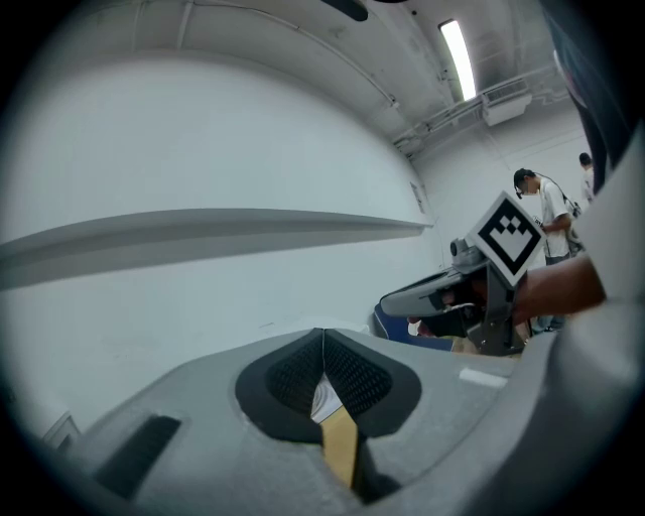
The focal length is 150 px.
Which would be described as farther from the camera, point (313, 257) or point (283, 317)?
point (313, 257)

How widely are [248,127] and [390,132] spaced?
8.733 ft

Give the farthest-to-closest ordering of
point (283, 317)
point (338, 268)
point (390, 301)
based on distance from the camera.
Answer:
1. point (338, 268)
2. point (283, 317)
3. point (390, 301)

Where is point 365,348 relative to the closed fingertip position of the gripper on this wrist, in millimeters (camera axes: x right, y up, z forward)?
(16, 1, -33)

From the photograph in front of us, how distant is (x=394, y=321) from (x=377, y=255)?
580 mm

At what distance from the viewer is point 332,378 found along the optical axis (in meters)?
0.09

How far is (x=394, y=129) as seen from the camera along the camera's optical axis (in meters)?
2.05

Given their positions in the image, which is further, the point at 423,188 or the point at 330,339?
the point at 423,188

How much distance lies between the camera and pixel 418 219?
194.3 centimetres

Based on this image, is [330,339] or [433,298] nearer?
[330,339]

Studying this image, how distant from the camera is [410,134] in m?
2.10

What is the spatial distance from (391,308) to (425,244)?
2.74m

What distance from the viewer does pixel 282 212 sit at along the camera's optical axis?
26.79 inches

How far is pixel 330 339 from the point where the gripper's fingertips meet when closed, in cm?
1.5

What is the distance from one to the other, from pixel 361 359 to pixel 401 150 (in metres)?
3.72

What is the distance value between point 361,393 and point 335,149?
1.34 meters

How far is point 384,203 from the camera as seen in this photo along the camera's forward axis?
1.32 m

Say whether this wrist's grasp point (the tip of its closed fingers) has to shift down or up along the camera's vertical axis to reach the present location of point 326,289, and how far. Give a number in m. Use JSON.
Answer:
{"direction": "down", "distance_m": 0.150}

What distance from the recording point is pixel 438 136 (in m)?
2.23

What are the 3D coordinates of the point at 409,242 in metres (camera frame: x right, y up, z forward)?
(1.149, 0.182, 1.870)

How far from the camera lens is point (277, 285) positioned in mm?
729

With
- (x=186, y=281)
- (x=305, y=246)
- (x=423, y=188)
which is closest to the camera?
(x=186, y=281)

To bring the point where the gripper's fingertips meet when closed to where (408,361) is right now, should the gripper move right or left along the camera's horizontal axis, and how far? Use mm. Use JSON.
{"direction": "right", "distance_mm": 34}

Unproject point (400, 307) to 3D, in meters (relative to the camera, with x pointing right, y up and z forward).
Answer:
(0.094, -0.063, 0.169)

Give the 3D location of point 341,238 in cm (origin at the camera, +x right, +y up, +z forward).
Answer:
(12.6, 12.6, 107.3)

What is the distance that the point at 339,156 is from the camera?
1049mm

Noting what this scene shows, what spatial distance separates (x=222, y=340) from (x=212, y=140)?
871 mm
